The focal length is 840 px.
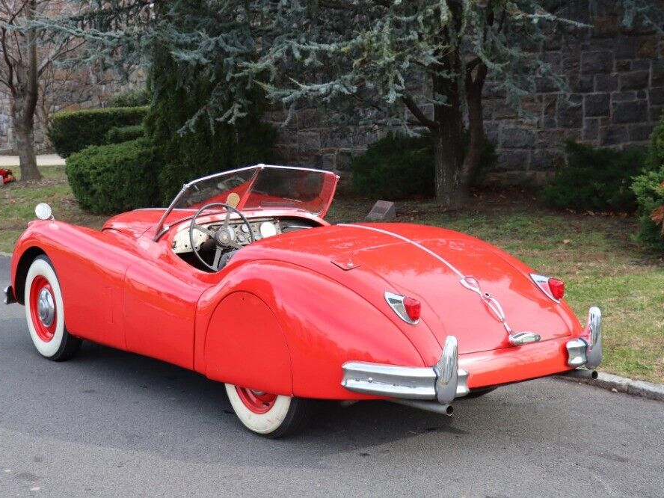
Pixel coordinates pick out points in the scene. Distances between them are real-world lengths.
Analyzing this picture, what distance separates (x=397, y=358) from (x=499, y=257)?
121cm

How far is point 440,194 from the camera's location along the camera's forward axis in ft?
39.1

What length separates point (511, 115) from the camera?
1315cm

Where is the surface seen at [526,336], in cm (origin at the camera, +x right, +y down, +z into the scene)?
(96, 43, 413)

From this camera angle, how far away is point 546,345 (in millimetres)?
4202

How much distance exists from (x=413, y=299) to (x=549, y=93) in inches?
375

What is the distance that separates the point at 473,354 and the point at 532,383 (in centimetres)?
160

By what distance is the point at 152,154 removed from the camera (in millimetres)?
14047

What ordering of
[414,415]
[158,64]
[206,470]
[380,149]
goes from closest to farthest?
[206,470] → [414,415] → [158,64] → [380,149]

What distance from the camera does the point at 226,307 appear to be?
4419 mm

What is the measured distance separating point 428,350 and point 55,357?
3206 millimetres

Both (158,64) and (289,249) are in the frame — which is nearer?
(289,249)

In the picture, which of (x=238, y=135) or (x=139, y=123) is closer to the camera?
(x=238, y=135)

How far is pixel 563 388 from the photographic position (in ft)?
17.4

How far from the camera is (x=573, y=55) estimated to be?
12471mm

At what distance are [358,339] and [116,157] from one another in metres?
10.9

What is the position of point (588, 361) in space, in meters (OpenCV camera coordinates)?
(1.30, 0.57, 4.26)

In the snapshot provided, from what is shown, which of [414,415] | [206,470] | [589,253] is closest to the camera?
[206,470]

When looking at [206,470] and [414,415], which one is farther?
[414,415]

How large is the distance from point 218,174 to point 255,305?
1.40m

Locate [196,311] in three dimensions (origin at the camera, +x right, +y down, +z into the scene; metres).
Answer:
(-0.75, 0.34, 4.60)

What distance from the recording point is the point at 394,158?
13.1 m

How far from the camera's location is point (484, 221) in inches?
430
